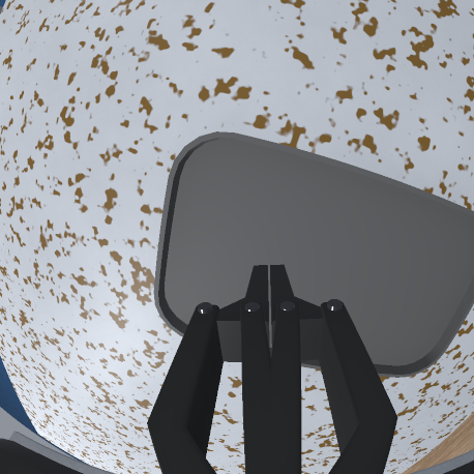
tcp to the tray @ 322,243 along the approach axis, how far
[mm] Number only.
39
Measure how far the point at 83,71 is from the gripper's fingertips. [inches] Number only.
7.0
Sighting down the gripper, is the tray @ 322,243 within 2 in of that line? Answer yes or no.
Yes
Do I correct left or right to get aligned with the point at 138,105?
left
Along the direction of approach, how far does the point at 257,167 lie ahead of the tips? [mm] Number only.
42
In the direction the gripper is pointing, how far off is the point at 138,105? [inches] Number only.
1.9
